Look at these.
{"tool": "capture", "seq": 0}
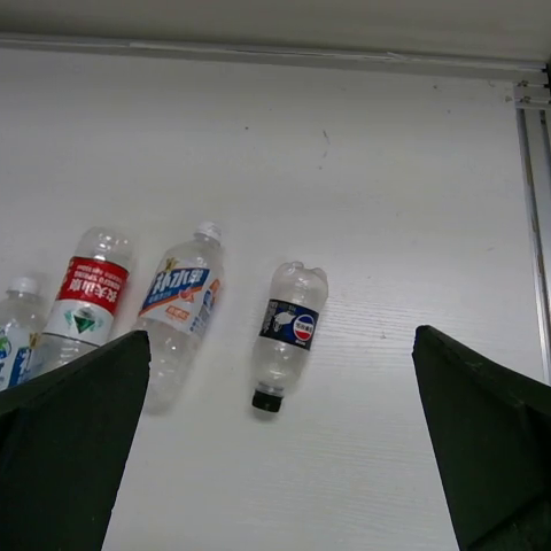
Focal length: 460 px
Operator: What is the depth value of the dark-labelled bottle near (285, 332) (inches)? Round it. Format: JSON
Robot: {"value_in": 18}
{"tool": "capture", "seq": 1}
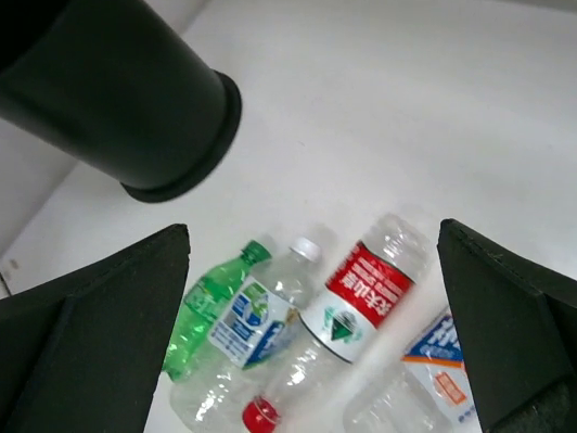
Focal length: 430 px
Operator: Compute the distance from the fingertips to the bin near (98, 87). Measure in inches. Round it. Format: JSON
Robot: {"value_in": 16}
